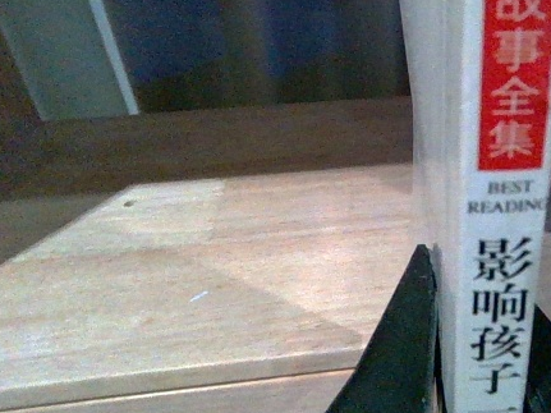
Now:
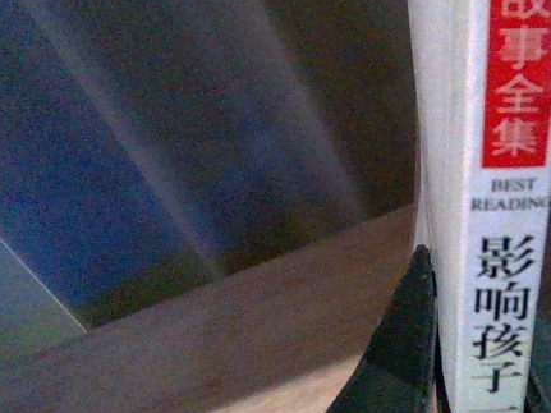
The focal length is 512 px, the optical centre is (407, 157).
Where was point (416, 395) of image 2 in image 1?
on the gripper
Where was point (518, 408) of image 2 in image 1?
on the gripper
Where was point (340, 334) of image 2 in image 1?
[409, 151]
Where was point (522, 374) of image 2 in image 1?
on the gripper
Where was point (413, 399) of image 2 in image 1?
on the gripper
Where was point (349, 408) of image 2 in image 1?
on the gripper
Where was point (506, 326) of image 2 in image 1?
on the gripper
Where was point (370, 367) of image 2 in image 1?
on the gripper
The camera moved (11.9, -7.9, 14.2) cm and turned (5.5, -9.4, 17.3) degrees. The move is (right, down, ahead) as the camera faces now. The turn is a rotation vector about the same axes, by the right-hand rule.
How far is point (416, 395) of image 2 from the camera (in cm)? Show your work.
Match in image 1: it moves with the camera, so can't triangulate
Estimated depth ≈ 6.4 cm
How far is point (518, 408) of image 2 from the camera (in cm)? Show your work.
Match in image 1: it moves with the camera, so can't triangulate
Estimated depth ≈ 6.5 cm
